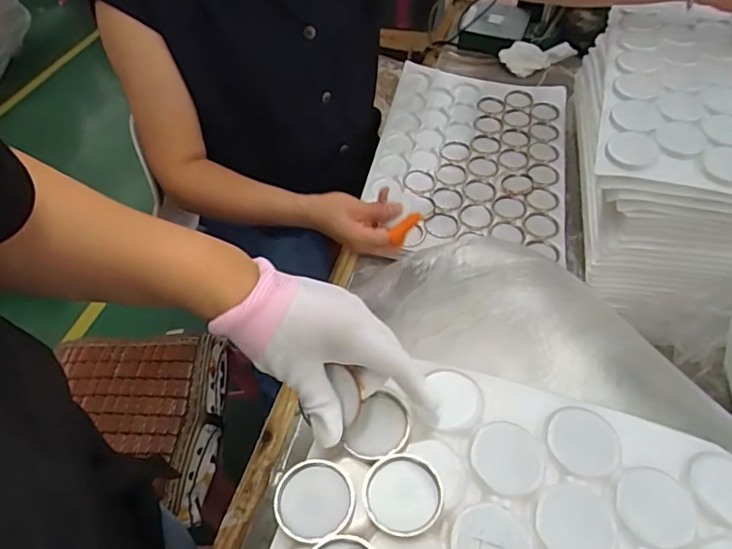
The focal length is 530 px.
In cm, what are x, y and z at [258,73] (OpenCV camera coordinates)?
(-14.9, -27.7, 73.3)

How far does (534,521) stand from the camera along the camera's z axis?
33.3cm

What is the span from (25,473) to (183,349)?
727 millimetres

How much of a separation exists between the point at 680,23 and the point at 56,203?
76.6 cm

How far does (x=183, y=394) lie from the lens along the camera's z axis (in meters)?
0.880

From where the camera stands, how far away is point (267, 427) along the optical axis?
63.1 cm

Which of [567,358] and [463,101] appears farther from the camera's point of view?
[463,101]

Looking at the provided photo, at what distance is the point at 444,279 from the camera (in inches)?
23.34

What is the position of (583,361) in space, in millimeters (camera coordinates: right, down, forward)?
(187, 75, 459)

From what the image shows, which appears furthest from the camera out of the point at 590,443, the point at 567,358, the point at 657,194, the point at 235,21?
the point at 235,21

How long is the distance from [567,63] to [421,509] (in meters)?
1.013

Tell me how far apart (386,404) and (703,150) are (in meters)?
0.455

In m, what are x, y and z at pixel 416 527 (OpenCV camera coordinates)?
(0.031, 0.153, 0.323)

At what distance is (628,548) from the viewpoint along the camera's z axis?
1.062 feet

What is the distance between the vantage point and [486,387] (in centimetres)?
40.1

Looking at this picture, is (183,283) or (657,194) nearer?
(183,283)

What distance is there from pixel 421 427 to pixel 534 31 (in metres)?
1.005

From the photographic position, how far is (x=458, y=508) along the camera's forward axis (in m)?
0.340

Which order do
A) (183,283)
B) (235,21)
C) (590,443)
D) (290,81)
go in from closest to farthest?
(183,283) → (590,443) → (235,21) → (290,81)

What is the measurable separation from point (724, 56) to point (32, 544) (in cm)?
83.4

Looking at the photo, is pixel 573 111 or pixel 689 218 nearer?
pixel 689 218

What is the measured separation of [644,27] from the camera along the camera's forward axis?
725 millimetres

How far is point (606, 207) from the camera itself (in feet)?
1.972
